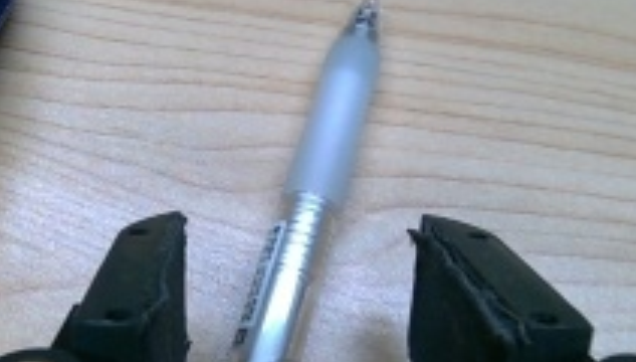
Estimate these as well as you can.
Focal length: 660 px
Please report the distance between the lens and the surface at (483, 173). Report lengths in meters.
about 0.136 meters

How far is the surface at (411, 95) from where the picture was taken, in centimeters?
about 14.5 centimeters

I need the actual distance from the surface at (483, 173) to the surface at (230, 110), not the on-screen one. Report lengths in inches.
about 2.1 inches

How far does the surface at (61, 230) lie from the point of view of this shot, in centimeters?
about 12.0 centimeters

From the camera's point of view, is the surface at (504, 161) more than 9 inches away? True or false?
false

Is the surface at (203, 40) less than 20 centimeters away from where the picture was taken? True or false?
true

